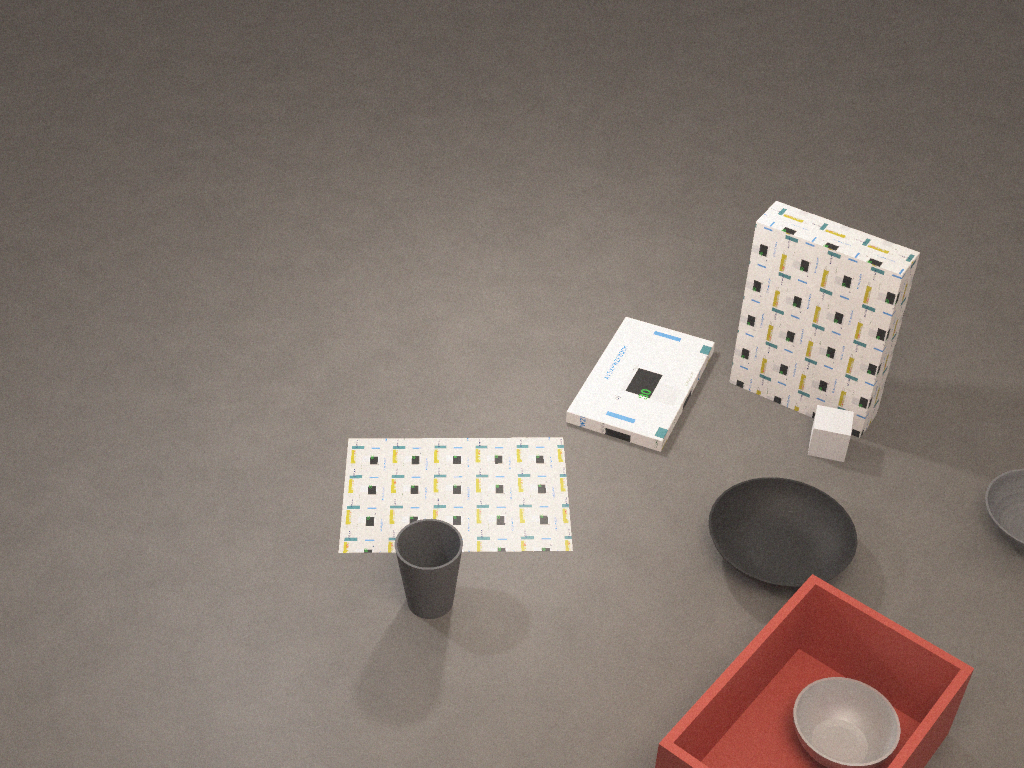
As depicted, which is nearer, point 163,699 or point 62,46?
point 163,699

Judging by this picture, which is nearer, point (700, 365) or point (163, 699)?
point (163, 699)

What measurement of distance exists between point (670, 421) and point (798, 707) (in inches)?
19.51

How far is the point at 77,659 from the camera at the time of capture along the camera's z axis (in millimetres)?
1585

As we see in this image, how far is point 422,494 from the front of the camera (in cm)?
179.8

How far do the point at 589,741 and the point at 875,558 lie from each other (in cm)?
46.8

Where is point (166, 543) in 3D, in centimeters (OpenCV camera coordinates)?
(-43.8, 20.2, 172.4)

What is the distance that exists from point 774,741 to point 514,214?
1.080 metres

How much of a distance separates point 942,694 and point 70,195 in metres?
1.630

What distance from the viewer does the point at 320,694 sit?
155.5 cm

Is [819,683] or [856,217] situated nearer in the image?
[819,683]

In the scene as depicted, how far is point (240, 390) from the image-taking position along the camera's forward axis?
194.7 centimetres

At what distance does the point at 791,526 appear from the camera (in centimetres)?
176.3

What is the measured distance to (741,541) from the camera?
5.714ft

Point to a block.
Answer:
[830, 433]

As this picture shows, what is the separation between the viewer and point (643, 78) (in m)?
2.667

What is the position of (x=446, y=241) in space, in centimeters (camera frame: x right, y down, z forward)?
(-10.8, -23.5, 223.6)

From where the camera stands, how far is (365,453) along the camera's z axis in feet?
6.085
